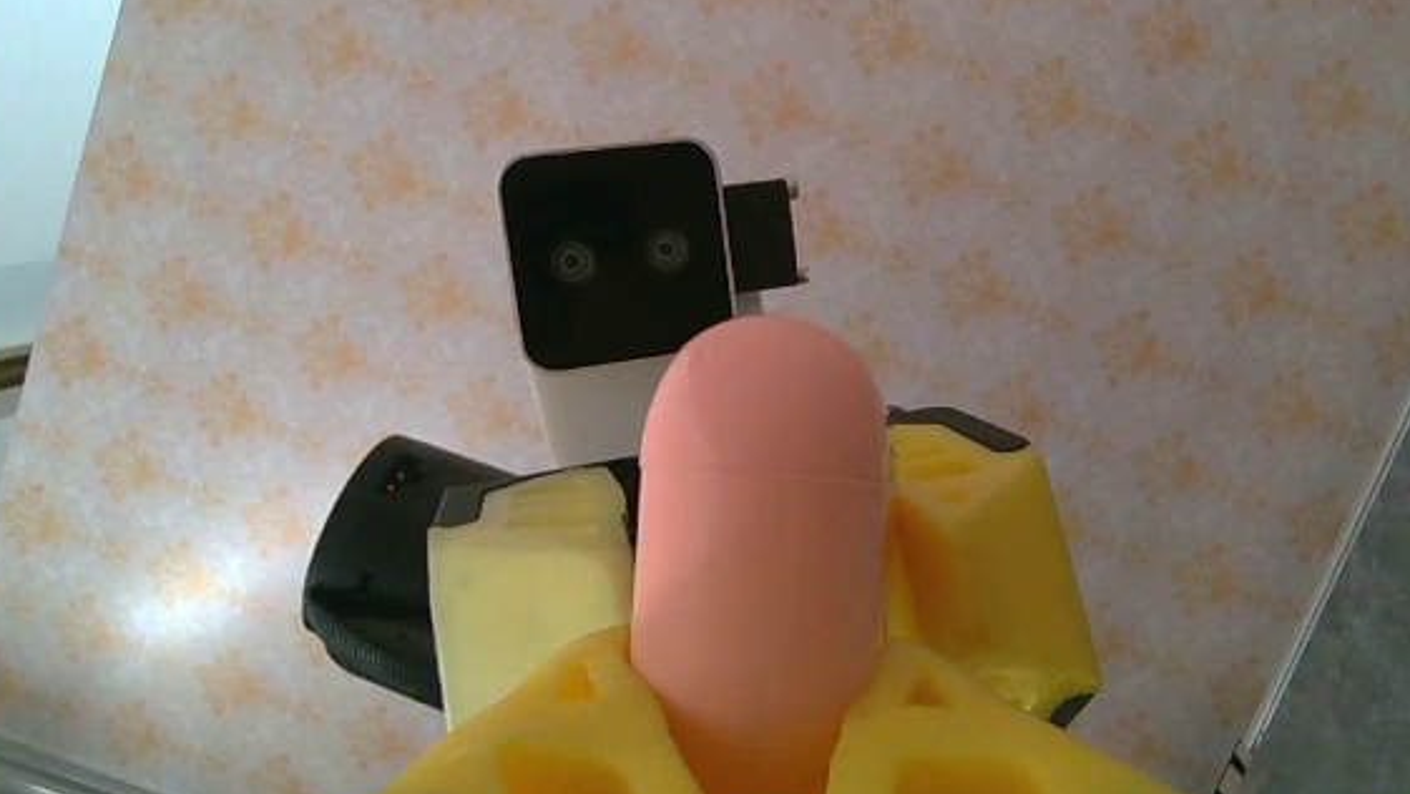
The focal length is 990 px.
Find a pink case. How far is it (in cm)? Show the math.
Position in the image: (765, 496)
Edge pixels: (637, 561), (883, 571)
Size in pixels = √((883 − 637)² + (571 − 561)²) = 246 px
Real size ≈ 2.1 cm
Distance = focal length × real size / size in pixels = 990 × 2.1 / 246 = 8.5 cm
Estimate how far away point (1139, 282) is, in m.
0.709
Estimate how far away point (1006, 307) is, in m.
0.714
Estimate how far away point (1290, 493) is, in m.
0.725
